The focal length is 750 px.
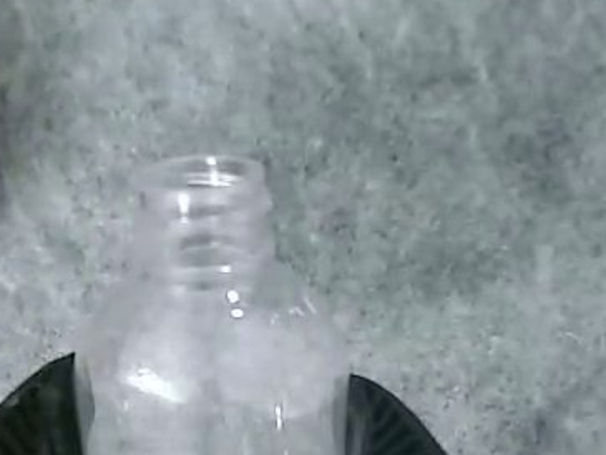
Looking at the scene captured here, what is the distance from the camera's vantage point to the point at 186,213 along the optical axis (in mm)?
138

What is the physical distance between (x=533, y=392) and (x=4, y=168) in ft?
0.374

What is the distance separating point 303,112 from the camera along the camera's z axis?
0.140 meters

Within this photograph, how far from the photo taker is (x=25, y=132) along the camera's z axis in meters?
0.136

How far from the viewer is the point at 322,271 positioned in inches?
5.84

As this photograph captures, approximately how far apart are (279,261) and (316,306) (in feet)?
0.040

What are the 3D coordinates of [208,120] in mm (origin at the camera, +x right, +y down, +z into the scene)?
(-17, -20, 139)

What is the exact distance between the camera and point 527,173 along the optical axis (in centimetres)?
14.7

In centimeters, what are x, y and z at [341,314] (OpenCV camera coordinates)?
(0.8, 1.7, 15.1)

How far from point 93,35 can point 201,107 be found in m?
0.023

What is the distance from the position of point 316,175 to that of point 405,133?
18 millimetres

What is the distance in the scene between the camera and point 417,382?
15.6 cm

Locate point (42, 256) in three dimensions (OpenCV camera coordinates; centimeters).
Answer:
(-5.1, 0.6, 14.3)

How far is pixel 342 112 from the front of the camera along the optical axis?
0.462 feet

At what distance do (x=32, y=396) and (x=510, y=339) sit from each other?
0.307 ft

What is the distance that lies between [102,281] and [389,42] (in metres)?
0.070

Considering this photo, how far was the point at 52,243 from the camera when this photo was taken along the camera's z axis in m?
0.142

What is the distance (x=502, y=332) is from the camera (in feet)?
0.508
